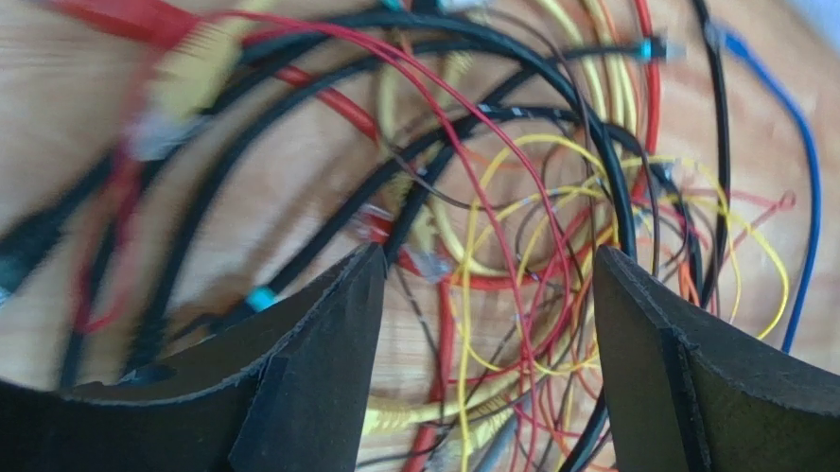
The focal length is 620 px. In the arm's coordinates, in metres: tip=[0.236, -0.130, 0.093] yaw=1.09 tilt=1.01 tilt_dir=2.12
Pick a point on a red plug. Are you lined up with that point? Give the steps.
Red plug: at (123, 10)
Spot straight below the gripper: (343, 226)
Error right in the image ≈ -0.064 m
Error up in the image ≈ 0.065 m
Image right, in the arm's axes = (cos(yaw), sin(yaw)) = (cos(1.09), sin(1.09)) = (0.462, 0.887)
Image up, in the arm's axes = (-sin(yaw), cos(yaw)) = (-0.887, 0.462)
Move = error right × image right + error up × image up = -0.064 × (0.462, 0.887) + 0.065 × (-0.887, 0.462) = (-0.087, -0.027) m
New position = tip + move = (0.236, -0.130) + (-0.087, -0.027) = (0.149, -0.157) m
Distance to move = √((-0.087)² + (-0.027)²) = 0.091 m
Lined up (within 0.02 m)? 0.091 ≥ 0.02, so no
